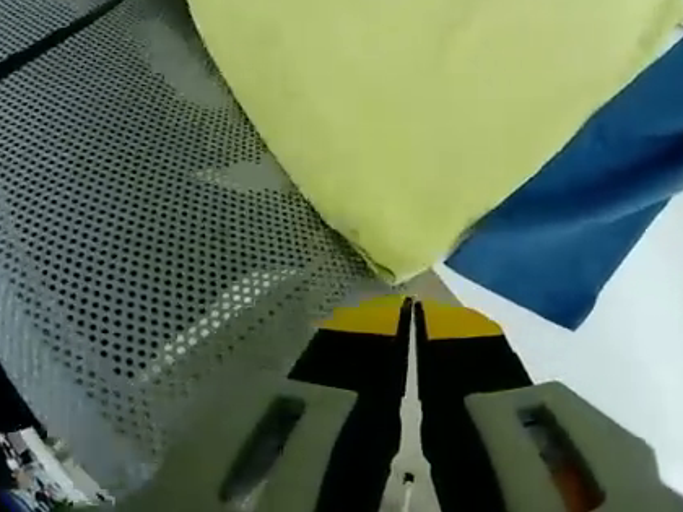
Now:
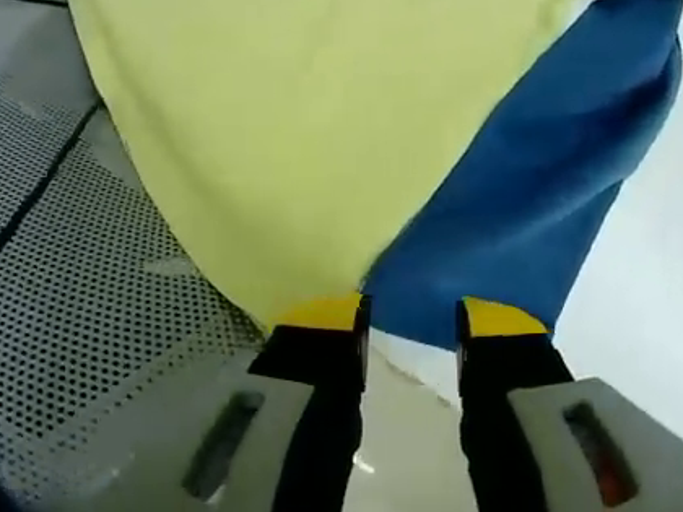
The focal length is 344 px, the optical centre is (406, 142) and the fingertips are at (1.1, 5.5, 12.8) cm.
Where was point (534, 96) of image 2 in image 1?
[622, 111]
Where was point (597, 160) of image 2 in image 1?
[654, 178]
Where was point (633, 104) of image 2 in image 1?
out of view
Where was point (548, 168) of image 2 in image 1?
[615, 174]
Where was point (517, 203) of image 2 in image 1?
[584, 201]
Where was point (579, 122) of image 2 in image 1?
[650, 142]
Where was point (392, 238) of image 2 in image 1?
[491, 207]
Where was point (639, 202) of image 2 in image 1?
[674, 221]
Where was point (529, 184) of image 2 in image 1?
[597, 186]
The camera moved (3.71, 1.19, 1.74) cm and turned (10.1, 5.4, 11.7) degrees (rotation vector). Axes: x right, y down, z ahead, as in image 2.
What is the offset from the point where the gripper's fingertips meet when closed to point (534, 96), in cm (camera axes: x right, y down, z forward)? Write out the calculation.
Match in image 1: (622, 111)
Lens distortion: too large to triangulate
Depth: about 14.8 cm
Right of the camera: about 5.8 cm
Down from the camera: about -2.1 cm
From the fingertips = (right, down, depth) - fingertips = (5.8, -2.1, 14.8) - (1.1, 5.5, 12.8) = (4.7, -7.6, 2.0) cm
Between the fingers? no
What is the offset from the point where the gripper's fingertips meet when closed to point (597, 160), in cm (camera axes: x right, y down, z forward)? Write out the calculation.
Match in image 1: (654, 178)
Lens distortion: too large to triangulate
Depth: about 13.3 cm
Right of the camera: about 8.3 cm
Down from the camera: about 0.8 cm
From the fingertips = (right, down, depth) - fingertips = (8.3, 0.8, 13.3) - (1.1, 5.5, 12.8) = (7.2, -4.7, 0.5) cm
Between the fingers? no
